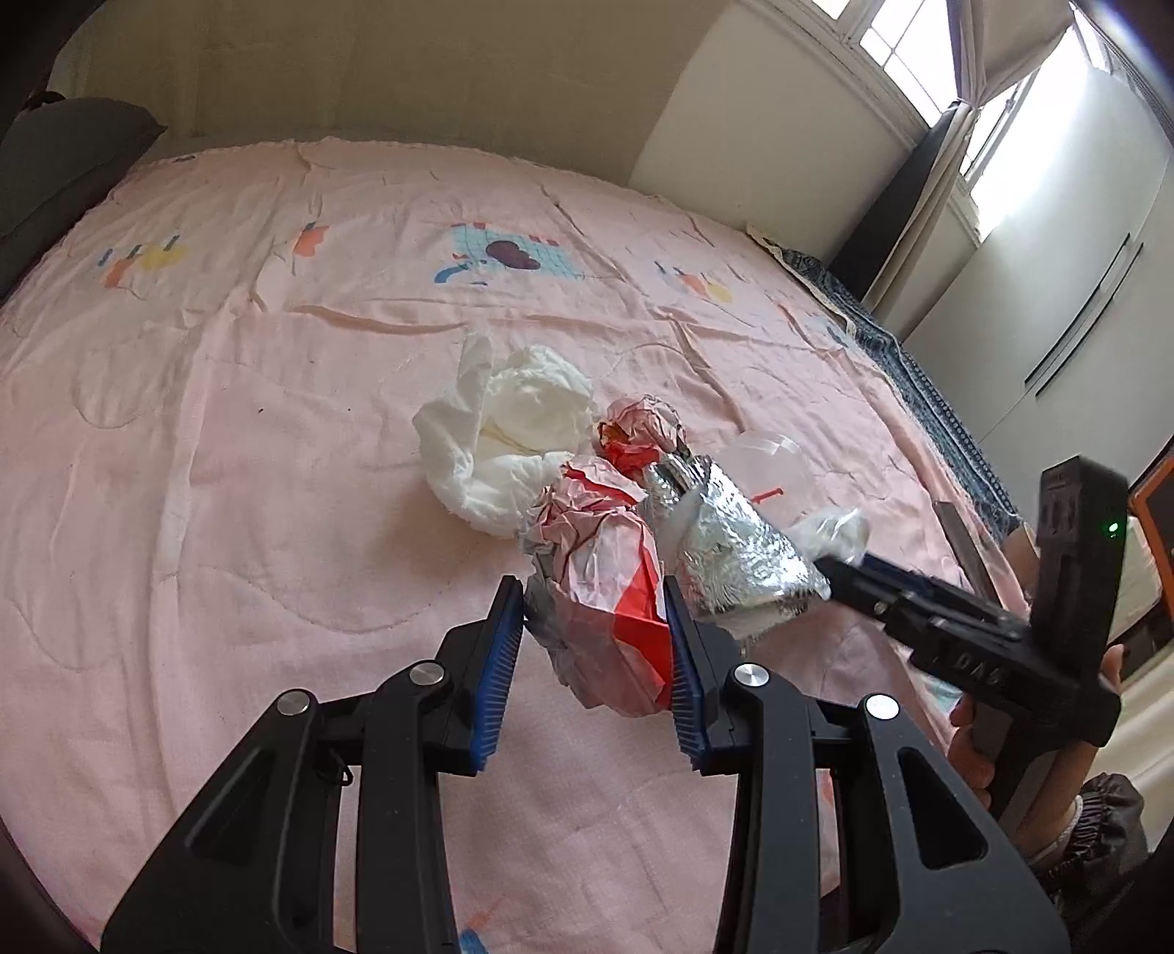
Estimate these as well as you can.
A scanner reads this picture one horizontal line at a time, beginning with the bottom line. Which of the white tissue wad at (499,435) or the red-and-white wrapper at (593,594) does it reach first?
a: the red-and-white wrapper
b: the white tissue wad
a
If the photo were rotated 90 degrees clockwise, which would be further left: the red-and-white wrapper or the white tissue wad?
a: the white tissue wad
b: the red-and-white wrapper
b
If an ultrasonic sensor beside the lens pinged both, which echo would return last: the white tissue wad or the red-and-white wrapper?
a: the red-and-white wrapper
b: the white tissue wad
b
